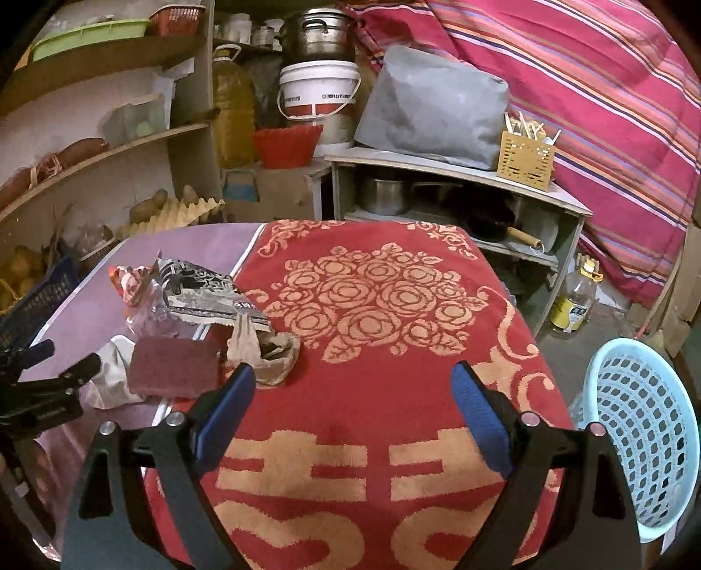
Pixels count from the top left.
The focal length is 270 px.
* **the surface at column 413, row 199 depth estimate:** 87.7 cm
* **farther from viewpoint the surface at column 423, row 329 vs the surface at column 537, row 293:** The surface at column 537, row 293
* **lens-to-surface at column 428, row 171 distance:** 62.5 cm
